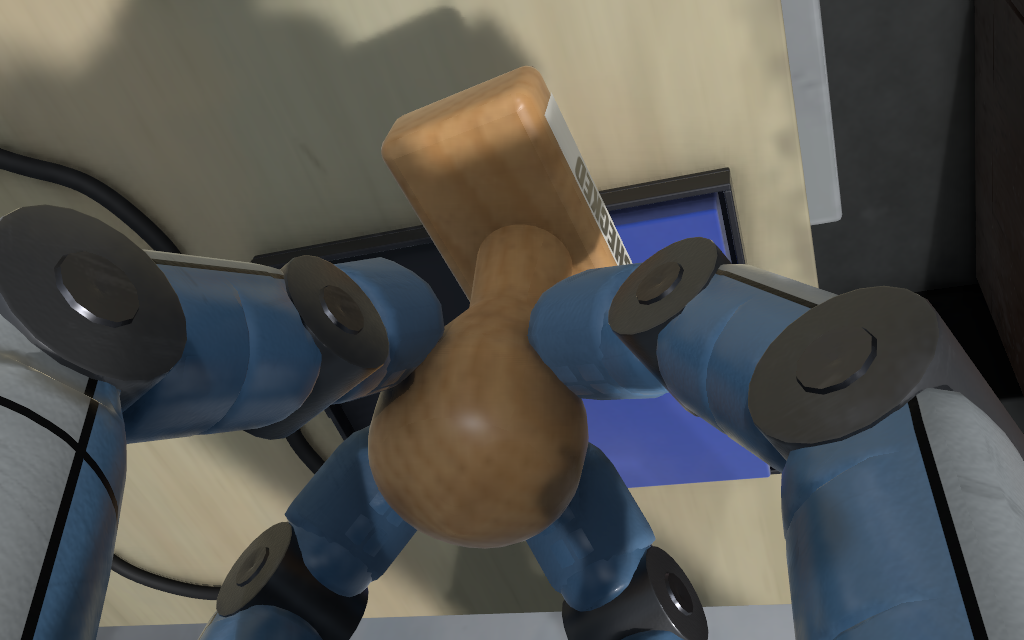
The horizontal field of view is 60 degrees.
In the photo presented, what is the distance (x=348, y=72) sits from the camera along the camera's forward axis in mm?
234

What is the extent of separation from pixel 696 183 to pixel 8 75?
19.5cm

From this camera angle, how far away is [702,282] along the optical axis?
10.1 cm

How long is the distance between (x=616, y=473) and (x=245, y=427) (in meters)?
0.065

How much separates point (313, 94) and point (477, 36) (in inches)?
1.95

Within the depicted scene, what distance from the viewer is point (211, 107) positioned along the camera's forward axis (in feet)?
0.814

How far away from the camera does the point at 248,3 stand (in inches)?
8.93

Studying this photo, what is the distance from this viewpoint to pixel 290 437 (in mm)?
323

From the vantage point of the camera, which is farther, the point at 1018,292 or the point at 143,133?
the point at 1018,292

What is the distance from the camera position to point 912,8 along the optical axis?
3.047 feet

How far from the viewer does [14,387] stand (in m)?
0.060

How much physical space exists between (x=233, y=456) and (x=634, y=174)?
19.9cm

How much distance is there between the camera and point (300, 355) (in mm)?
94

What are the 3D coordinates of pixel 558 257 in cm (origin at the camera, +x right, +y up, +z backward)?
(0.8, 1.1, -15.6)

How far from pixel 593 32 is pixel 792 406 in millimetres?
161

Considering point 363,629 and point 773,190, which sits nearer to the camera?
point 773,190

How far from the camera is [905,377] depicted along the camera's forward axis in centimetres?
6.9

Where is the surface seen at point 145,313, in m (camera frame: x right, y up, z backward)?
(-0.031, 0.001, -0.076)

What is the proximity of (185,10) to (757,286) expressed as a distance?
19.3 cm

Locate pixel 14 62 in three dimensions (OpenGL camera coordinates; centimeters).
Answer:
(-14.0, 7.2, -25.0)

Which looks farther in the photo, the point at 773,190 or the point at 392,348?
the point at 773,190

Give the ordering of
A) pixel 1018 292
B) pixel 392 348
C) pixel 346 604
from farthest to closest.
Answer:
pixel 1018 292 → pixel 346 604 → pixel 392 348

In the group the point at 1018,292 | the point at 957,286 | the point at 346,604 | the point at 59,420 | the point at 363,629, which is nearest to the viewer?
the point at 59,420
